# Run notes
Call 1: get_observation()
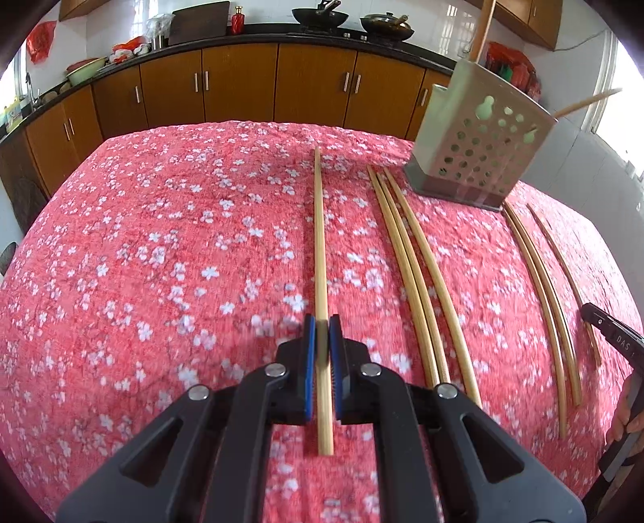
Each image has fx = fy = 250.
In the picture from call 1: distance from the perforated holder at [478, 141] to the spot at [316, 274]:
18.6 cm
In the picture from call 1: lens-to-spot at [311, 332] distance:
10.5 cm
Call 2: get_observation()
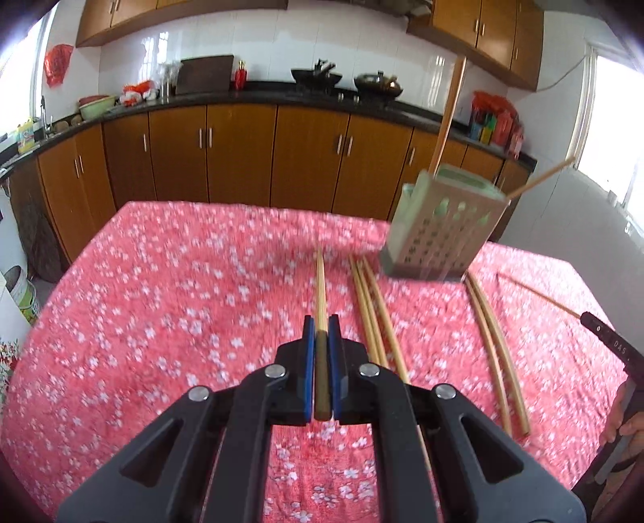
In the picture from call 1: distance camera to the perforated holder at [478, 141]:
16.9 cm
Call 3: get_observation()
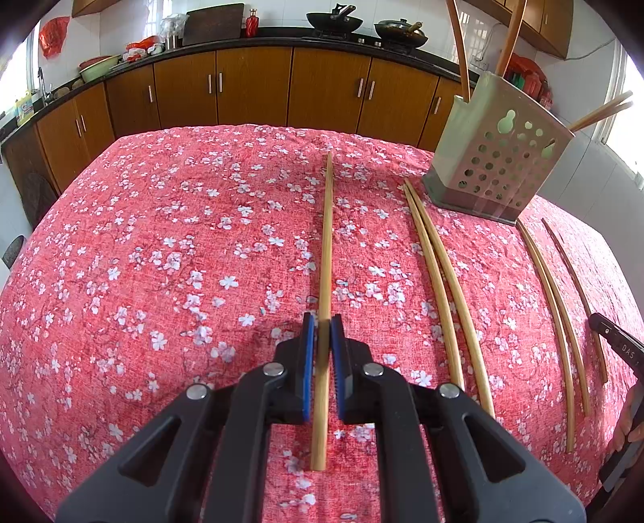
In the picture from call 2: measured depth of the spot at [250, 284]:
25.9 cm
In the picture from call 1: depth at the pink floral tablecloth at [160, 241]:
14.7 cm
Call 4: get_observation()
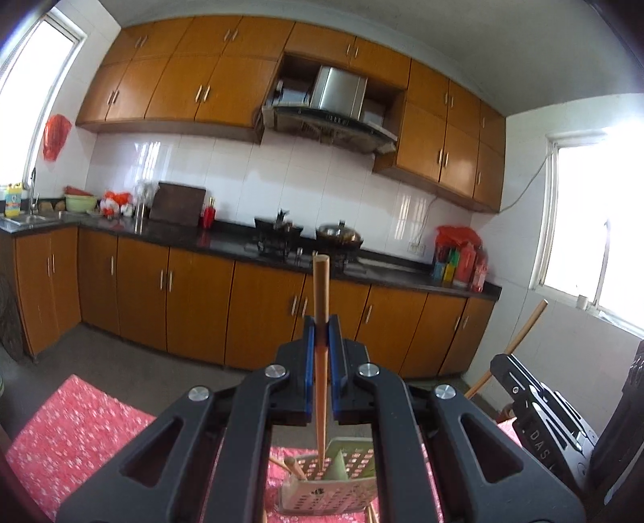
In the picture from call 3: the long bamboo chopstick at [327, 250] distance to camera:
15.7 cm
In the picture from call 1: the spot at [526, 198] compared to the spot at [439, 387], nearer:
The spot at [439, 387]
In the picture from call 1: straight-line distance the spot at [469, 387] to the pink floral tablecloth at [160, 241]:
21.8 cm
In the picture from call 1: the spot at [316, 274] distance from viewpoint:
14.5 cm
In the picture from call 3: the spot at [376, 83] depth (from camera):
95.4 cm
